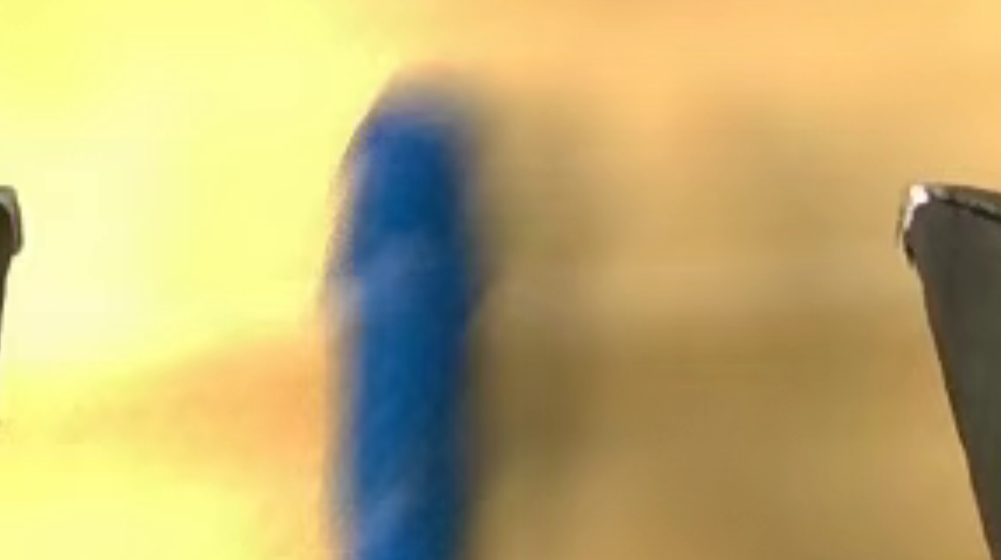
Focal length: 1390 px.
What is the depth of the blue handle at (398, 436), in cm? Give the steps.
Physical span ≈ 1.9 cm
Edges: (336, 436), (469, 437)
Apparent span = √((469 - 336)² + (437 - 436)²) = 133 px
Depth = focal length × physical span / apparent span = 1390 × 1.9 / 133 = 19.9 cm
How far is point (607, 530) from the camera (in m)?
0.191
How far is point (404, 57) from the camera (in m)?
0.236
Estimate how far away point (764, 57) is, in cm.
22.9
